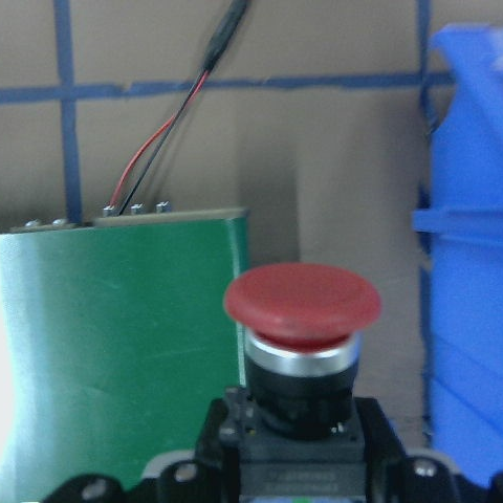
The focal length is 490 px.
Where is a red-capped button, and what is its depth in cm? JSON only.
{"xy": [300, 306], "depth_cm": 12.6}
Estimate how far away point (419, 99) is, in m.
0.33
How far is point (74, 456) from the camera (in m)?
0.27
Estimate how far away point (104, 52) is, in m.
0.32
